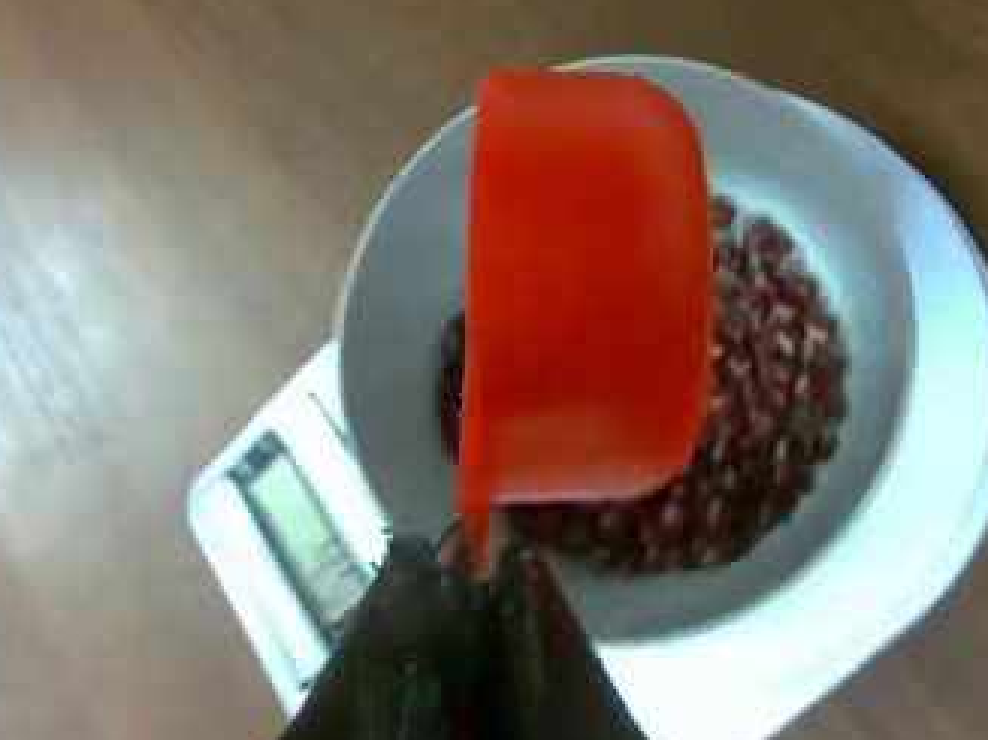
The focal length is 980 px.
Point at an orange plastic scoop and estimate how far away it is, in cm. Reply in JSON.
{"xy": [587, 382], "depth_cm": 11.2}
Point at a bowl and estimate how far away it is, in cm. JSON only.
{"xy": [781, 164], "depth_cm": 21.5}
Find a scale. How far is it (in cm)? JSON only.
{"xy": [714, 684], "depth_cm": 22.7}
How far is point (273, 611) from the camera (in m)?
0.288
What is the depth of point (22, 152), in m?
0.411
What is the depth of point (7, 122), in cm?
41.9
